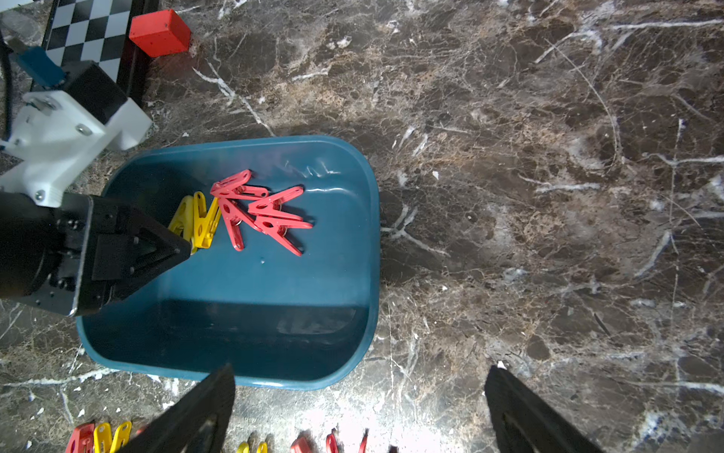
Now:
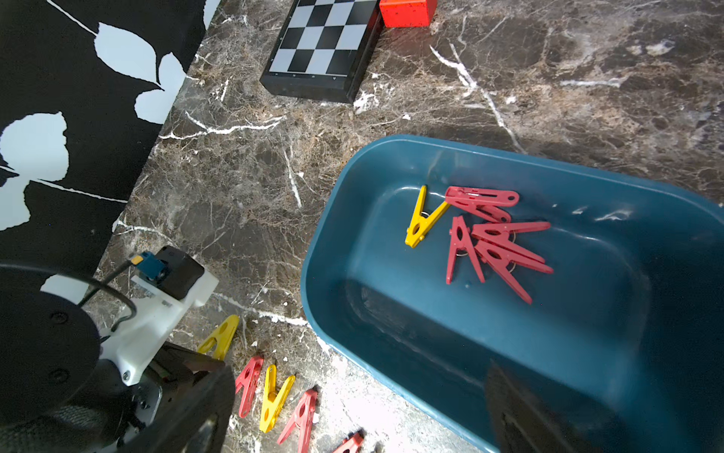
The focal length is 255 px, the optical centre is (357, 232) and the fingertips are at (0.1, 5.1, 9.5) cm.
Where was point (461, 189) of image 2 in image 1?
[219, 182]
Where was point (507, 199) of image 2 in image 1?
[243, 177]
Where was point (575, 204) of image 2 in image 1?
[302, 166]
